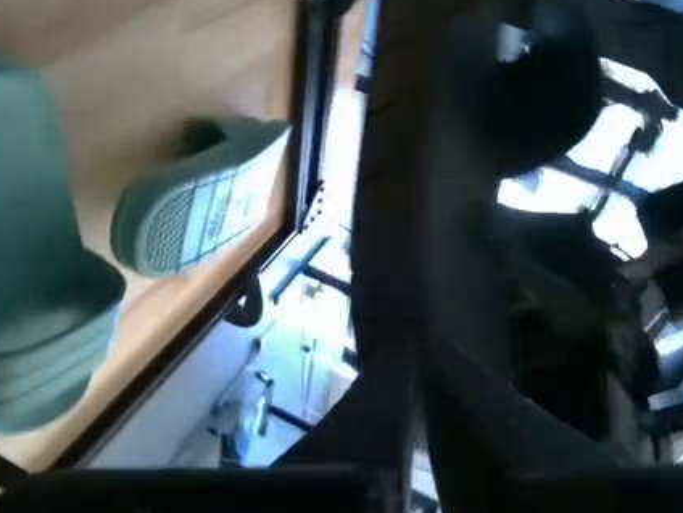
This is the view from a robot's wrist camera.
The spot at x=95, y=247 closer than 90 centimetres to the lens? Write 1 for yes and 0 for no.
1
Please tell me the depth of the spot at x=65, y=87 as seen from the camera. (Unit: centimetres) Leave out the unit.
32.4
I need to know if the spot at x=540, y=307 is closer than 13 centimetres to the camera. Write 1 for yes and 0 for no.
0
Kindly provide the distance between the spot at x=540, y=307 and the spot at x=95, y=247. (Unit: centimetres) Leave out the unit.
32.5
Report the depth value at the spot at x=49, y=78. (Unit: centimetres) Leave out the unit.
31.2
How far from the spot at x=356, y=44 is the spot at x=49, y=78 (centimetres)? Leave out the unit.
43.3
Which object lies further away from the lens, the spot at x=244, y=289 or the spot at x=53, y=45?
spot at x=244, y=289
